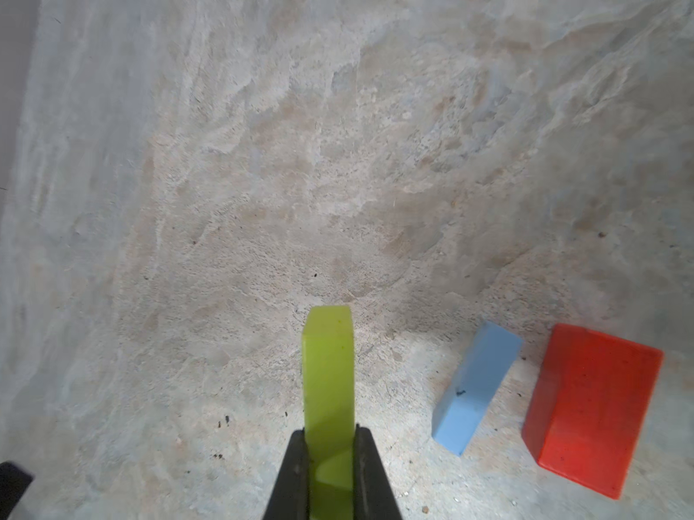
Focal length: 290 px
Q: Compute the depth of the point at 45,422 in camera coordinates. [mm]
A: 265 mm
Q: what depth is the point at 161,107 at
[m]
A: 0.262 m
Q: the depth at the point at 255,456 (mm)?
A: 195 mm
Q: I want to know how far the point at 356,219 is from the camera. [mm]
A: 194 mm
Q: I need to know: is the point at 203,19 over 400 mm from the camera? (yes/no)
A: No
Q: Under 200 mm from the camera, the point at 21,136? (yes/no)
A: No
